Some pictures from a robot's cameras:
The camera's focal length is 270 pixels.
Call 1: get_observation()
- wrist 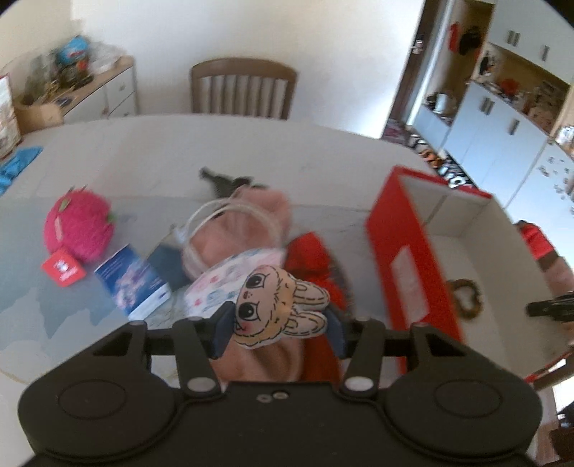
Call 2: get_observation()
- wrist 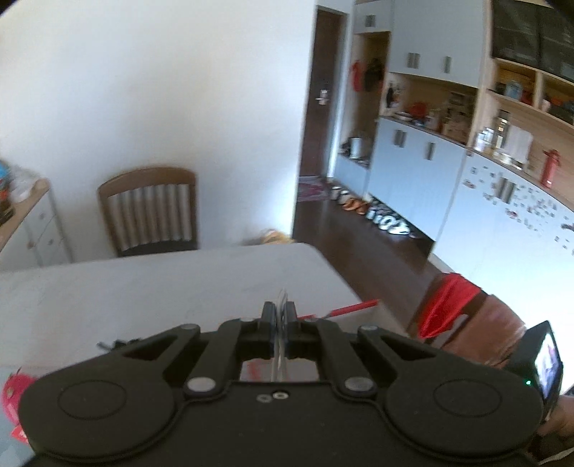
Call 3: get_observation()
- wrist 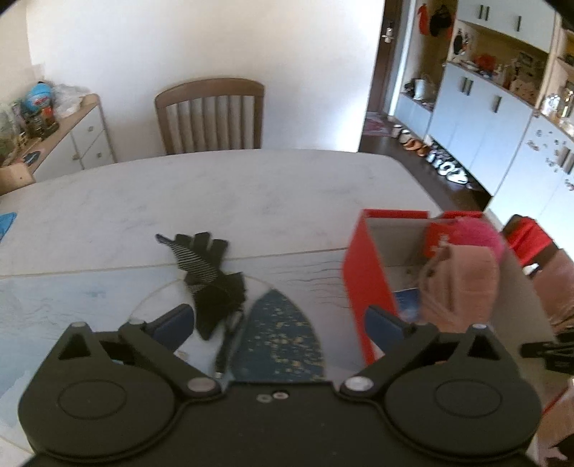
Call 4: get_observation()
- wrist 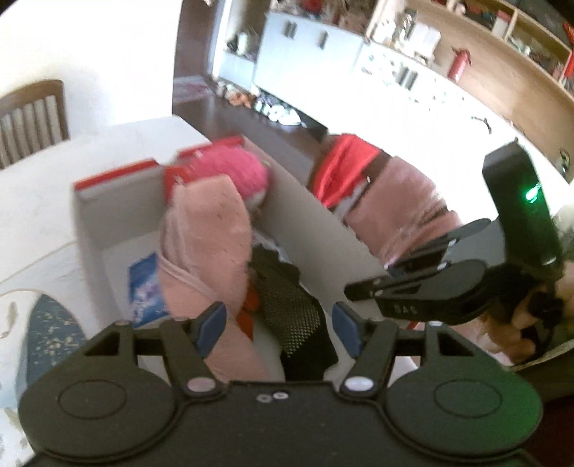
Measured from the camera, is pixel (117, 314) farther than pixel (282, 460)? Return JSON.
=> {"result": true}
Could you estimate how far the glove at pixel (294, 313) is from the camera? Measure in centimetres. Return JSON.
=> {"result_cm": 25.8}
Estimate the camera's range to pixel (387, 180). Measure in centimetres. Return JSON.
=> {"result_cm": 55.6}
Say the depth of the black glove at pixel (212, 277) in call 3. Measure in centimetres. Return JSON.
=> {"result_cm": 33.5}
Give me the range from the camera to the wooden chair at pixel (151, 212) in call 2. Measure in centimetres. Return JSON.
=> {"result_cm": 113.4}
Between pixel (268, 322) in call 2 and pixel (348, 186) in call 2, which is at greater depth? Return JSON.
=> {"result": "pixel (348, 186) in call 2"}
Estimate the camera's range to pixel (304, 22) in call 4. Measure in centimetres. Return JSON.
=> {"result_cm": 161.2}
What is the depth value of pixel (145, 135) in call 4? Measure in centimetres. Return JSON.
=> {"result_cm": 45.3}
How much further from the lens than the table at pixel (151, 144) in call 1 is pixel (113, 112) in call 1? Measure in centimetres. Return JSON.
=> {"result_cm": 37.4}
